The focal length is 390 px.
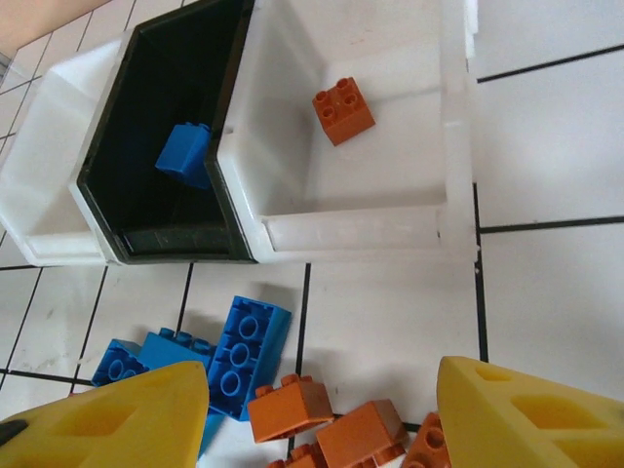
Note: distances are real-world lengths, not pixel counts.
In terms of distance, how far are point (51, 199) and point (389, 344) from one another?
0.320 metres

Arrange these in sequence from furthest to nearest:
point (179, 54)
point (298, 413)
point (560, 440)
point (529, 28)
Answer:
point (179, 54)
point (529, 28)
point (298, 413)
point (560, 440)

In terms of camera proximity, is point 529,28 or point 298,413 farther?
point 529,28

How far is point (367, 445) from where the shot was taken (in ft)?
0.536

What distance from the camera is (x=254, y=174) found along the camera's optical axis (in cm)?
21.0

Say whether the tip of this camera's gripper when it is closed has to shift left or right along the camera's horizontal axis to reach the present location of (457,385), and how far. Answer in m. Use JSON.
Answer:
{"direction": "right", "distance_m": 0.029}

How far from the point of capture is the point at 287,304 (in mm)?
242

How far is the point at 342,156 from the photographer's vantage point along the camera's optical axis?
259 mm

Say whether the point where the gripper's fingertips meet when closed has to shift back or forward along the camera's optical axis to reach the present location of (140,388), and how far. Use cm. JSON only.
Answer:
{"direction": "back", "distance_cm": 1.8}

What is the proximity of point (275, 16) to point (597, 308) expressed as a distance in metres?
0.234

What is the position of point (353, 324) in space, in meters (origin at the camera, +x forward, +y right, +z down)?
(0.218, 0.024, 0.049)

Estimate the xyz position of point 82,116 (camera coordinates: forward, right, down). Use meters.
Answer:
(0.371, -0.223, -0.118)

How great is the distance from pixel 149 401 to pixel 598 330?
18.4 cm

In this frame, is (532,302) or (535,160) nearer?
(532,302)

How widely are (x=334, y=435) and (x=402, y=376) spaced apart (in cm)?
4.8

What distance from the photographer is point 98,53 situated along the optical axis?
1.047 ft

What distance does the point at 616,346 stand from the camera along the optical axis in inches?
6.41

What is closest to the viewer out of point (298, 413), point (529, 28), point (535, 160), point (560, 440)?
point (560, 440)

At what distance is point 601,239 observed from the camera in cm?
17.9

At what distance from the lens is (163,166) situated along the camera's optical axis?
0.291 m

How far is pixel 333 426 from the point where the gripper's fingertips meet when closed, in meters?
0.094

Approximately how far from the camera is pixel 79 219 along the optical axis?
1.188ft

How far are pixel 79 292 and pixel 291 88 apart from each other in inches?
10.18

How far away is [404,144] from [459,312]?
108 mm

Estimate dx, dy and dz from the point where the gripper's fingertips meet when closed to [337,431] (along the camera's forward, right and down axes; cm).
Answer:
(7.8, 1.0, 5.2)

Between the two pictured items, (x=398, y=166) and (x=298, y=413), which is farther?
(x=398, y=166)

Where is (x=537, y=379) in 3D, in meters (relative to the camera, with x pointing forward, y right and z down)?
(0.075, 0.045, 0.028)
